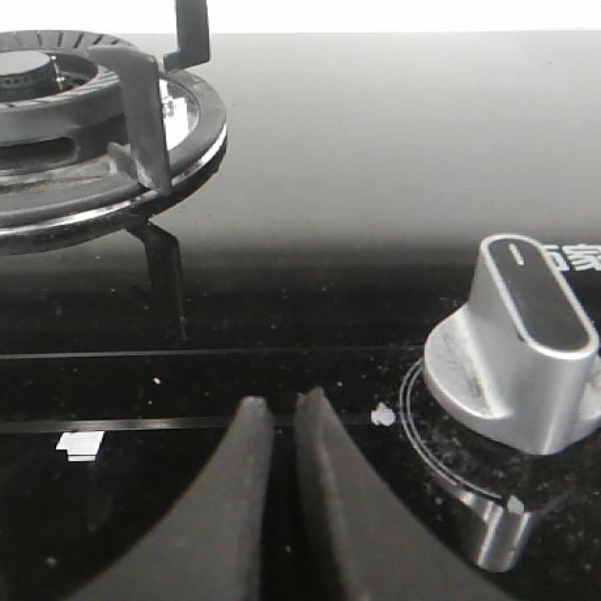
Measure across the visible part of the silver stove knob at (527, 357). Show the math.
Physical size: about 3.8 cm
Endpoints: (483, 435), (568, 285)
Size in the image = sqrt((568 - 483)^2 + (435 - 285)^2) = 172 px
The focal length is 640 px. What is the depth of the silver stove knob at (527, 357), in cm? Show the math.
Depth = focal length * physical size / size in the image = 640 * 3.8 / 172 = 14.1 cm
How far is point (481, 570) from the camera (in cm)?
11.7
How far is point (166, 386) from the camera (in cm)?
17.6
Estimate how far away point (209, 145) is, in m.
0.29
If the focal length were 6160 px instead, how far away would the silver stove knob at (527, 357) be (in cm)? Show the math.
Depth = focal length * physical size / size in the image = 6160 * 3.8 / 172 = 136.1 cm
